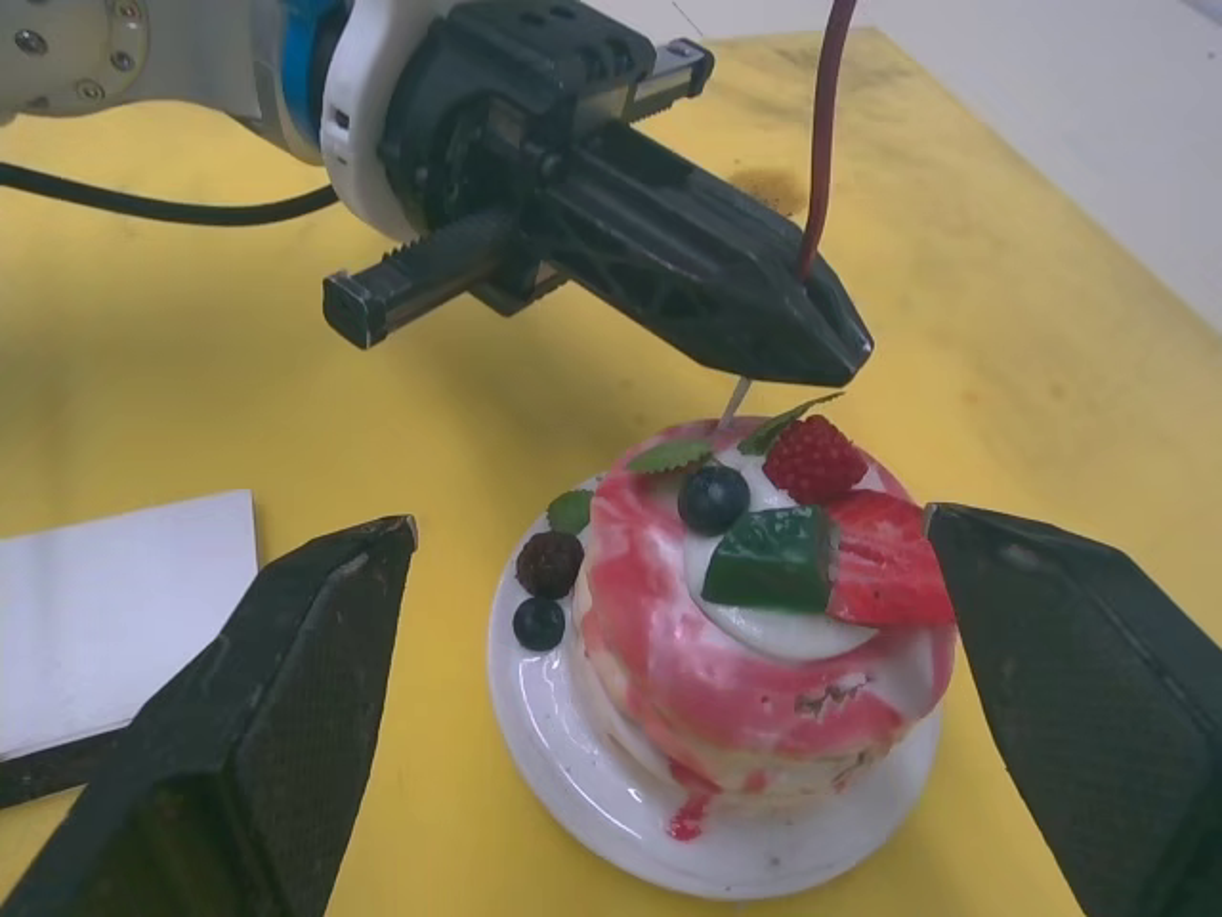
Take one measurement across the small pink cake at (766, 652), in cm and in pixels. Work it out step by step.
Real size ≈ 8.3 cm
Opposite edges: (696, 425), (811, 799)
Size in pixels = √((811 − 696)² + (799 − 425)²) = 391 px
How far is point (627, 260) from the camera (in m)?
0.148
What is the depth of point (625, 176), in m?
0.152
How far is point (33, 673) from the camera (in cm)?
18.9
